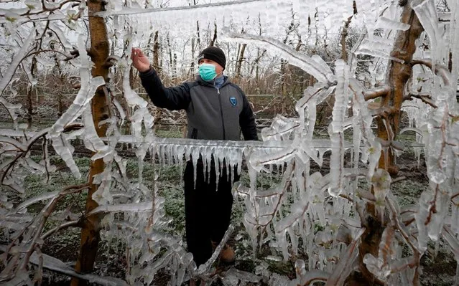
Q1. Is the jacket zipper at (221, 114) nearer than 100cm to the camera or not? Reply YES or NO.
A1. NO

